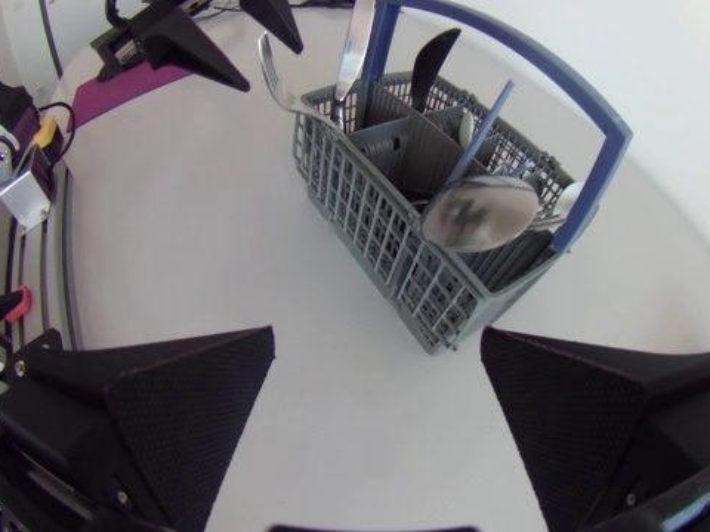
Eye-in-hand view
**Could you estimate how far the basket at x=395, y=222 is from the camera in centimeters? Digits only.**
22.8

**Need depth of point x=324, y=515 from the camera. (Unit: centimeters) Digits only.**
19.4

**Tell me if point x=266, y=321 is farther away than point x=268, y=120.**
No.

**Can you tell if point x=561, y=235 is more than 9 centimeters away from the camera?**
Yes.

**Between point x=306, y=145 and point x=247, y=343, which is further from where the shot was taken?**
point x=306, y=145

**How far does the camera sit from point x=286, y=223 in centimeters? Digits only.**
32.9

**How far is the basket at x=395, y=222 from point x=306, y=145 in centimeters? Digits only.**
11.8

